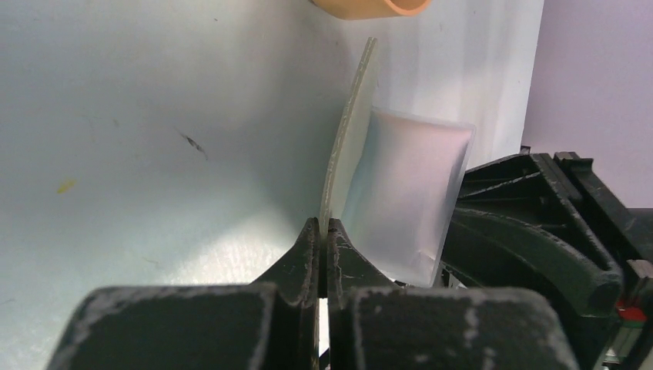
1. Compared to point (274, 269), how much farther from the lens is point (451, 146), in meters? Reply in plain English.
Roughly 0.085 m.
2. 0.23 m: is point (175, 77) farther than that from the camera? Reply YES or NO.
NO
3. What distance separates point (463, 341) from the camera, in meters? Reply in plain English.
Its depth is about 0.030 m.
4. How far back from the lens is point (398, 75), in meters? Reply in plain English.
Its depth is about 0.232 m.
5. Can you tell how far point (574, 65) is from the camera, in meters? Reply in plain English.
0.571 m, roughly.
6. From the camera, how far is point (42, 310), in meters? Reply in plain English.
0.102 m.
7. Point (574, 65) to point (398, 75), how far, in meters? Reply in plain English.
Around 0.526 m, point to point.
